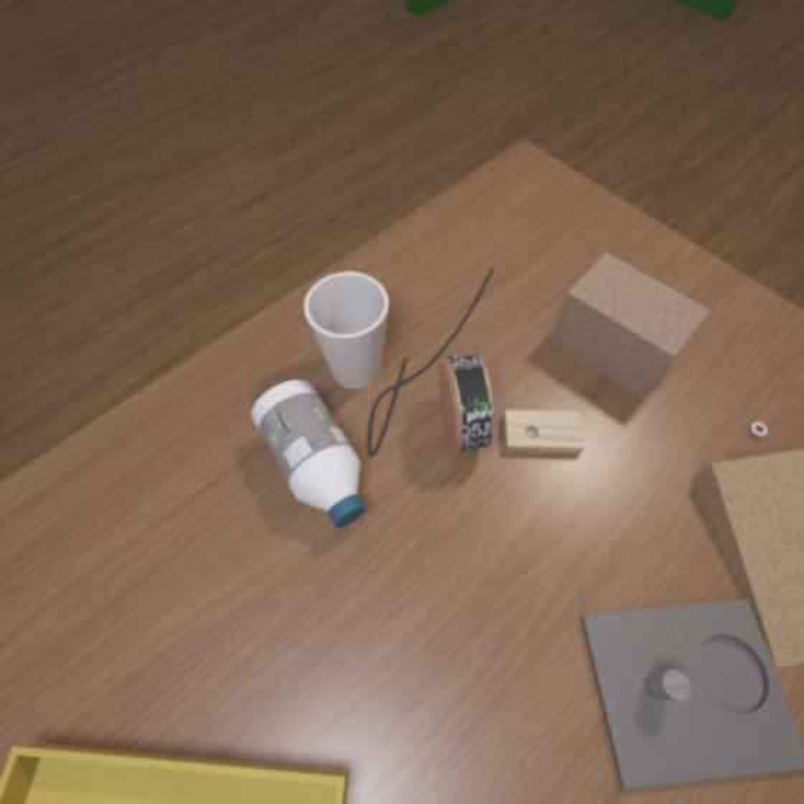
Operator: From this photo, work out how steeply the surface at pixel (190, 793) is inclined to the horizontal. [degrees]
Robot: 0°
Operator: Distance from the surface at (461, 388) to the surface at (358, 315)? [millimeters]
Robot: 141 mm
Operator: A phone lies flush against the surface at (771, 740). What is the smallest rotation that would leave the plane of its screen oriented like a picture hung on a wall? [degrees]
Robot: 90°
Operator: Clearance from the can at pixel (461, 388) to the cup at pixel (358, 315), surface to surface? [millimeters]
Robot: 56 mm
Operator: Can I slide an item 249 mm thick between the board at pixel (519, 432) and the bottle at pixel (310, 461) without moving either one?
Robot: no
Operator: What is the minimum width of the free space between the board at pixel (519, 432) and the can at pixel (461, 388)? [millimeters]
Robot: 18 mm
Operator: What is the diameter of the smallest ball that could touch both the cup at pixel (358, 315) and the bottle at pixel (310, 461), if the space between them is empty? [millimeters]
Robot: 27 mm
